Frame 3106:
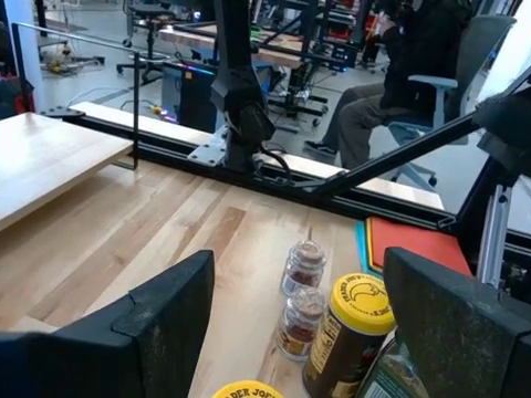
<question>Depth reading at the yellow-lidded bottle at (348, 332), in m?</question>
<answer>About 0.249 meters</answer>
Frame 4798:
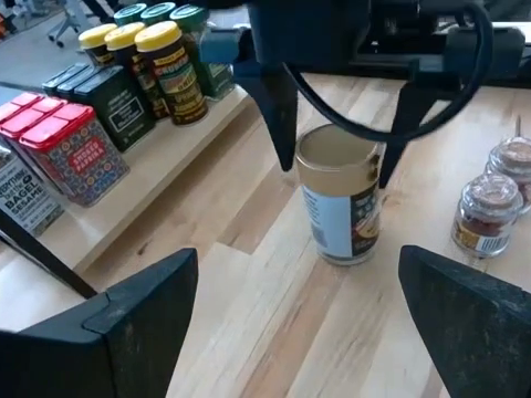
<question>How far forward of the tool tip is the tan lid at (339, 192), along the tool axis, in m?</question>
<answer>About 0.135 meters</answer>
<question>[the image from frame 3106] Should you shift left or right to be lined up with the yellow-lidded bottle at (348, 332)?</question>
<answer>Right</answer>
